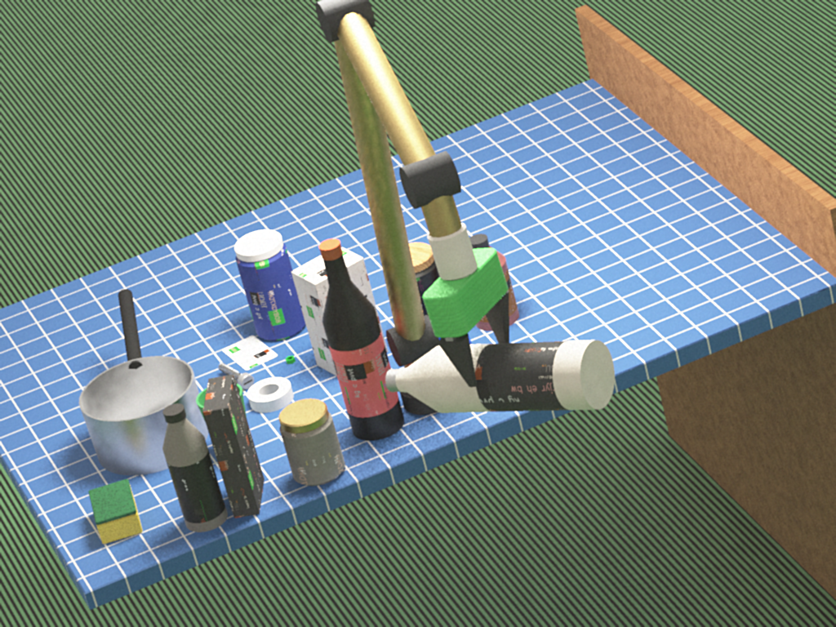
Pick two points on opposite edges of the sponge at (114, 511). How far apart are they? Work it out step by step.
Real span ~ 5.9 cm
Endpoints: (95, 517), (135, 505)
Span in pixels = sqrt((135 - 95)**2 + (517 - 505)**2) = 42 px
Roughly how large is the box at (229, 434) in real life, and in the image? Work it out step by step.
Real span ~ 19.8 cm
Endpoints: (213, 377), (253, 515)
Span in pixels = sqrt((253 - 213)**2 + (515 - 377)**2) = 144 px
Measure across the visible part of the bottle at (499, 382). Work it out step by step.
Real span ~ 8.6 cm
Endpoints: (499, 344), (500, 411)
Span in pixels = sqrt((500 - 499)**2 + (411 - 344)**2) = 67 px
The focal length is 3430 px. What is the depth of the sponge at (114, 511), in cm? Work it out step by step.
Depth = focal length * real span / span in pixels = 3430 * 5.9 / 42 = 481.8 cm
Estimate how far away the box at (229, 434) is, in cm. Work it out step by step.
Depth = focal length * real span / span in pixels = 3430 * 19.8 / 144 = 471.6 cm
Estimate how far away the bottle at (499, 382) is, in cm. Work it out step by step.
Depth = focal length * real span / span in pixels = 3430 * 8.6 / 67 = 440.3 cm
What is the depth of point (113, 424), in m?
4.851
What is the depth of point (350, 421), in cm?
484.0
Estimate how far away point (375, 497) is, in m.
6.051
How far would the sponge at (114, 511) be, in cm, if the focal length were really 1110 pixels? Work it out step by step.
Depth = focal length * real span / span in pixels = 1110 * 5.9 / 42 = 155.9 cm
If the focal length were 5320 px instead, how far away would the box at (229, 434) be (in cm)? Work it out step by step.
Depth = focal length * real span / span in pixels = 5320 * 19.8 / 144 = 731.5 cm
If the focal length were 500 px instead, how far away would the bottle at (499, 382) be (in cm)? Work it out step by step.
Depth = focal length * real span / span in pixels = 500 * 8.6 / 67 = 64.2 cm
